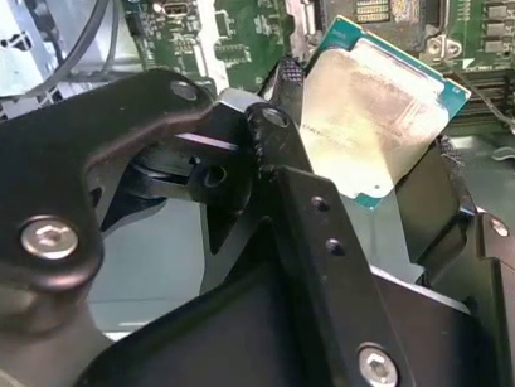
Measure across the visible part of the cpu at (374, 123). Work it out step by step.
Real span: about 4.2 cm
Edges: (304, 81), (424, 153)
Span in pixels = sqrt((424 - 304)^2 + (153 - 81)^2) = 140 px
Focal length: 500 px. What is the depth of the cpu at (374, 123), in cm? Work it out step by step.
Distance = focal length * real span / span in pixels = 500 * 4.2 / 140 = 15.0 cm
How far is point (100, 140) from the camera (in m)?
0.079
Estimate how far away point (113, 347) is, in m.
0.060
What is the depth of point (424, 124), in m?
0.143
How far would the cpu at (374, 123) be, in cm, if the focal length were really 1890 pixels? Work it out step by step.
Distance = focal length * real span / span in pixels = 1890 * 4.2 / 140 = 56.7 cm
